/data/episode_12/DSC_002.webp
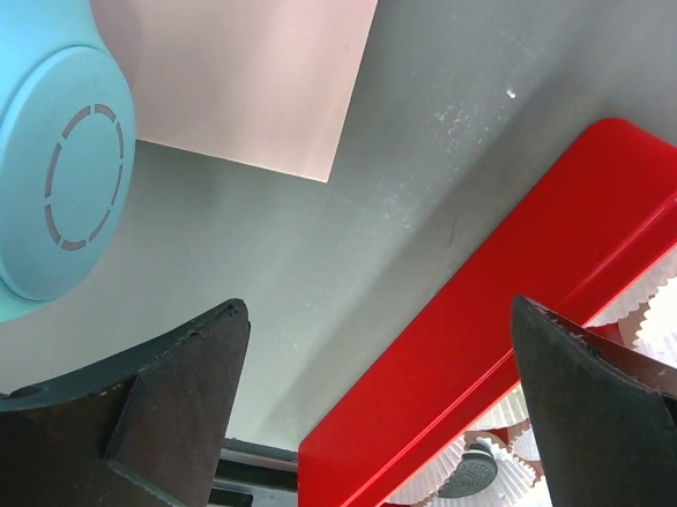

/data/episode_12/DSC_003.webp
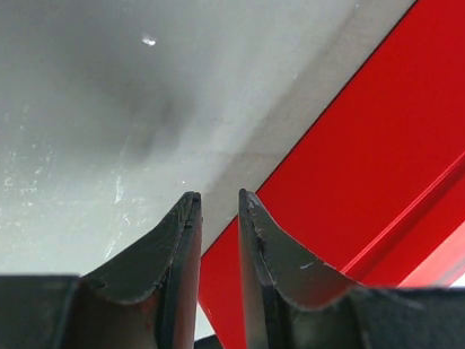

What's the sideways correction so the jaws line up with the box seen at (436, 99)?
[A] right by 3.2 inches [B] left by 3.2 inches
A

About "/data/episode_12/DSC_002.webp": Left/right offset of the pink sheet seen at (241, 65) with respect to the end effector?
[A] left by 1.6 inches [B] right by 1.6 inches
A

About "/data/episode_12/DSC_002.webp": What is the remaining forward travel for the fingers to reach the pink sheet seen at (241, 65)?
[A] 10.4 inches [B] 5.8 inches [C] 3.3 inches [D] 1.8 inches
D

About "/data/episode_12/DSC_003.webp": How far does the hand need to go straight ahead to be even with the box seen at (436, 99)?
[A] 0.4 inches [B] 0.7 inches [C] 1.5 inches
C

